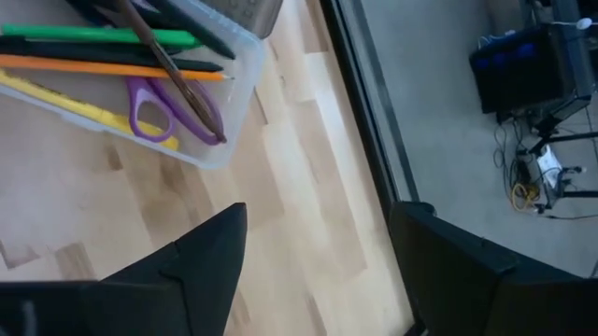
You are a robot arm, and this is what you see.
1. Hit the yellow highlighter located at <117, 121> sideways toward the nearest side edge of the frame. Which way is that, right or left?
(A) right
(B) left
B
2. Which side of the green pen located at <61, 33> do I nudge, right or left, so it ends up farther from the middle of the image?
(A) right
(B) left
A
3. Placing a thin print of this photo face down on a lightbox and looking down through the paper, which side would the yellow highlighter located at <117, 121> appear on: right or left?
(A) right
(B) left
A
4. Starting from the middle of the photo, should the arm slide right or left to touch the green pen located at <61, 33>?
(A) right
(B) left
B
